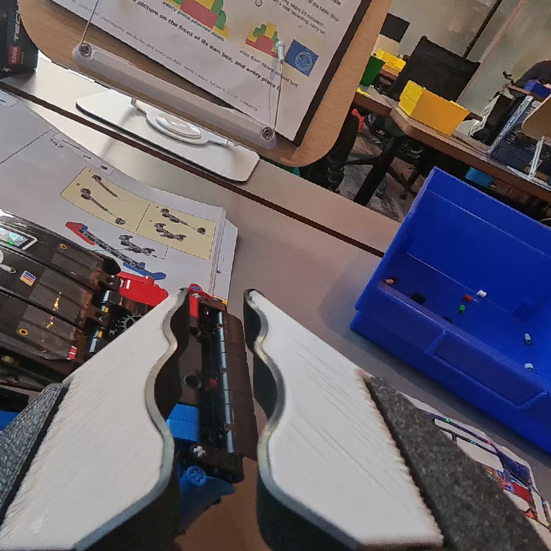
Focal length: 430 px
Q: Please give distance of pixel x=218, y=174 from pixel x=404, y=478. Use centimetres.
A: 49.2 centimeters.
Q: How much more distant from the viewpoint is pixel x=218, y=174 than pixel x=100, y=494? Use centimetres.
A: 46.9 centimeters.
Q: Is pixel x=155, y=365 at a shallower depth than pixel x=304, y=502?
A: No.
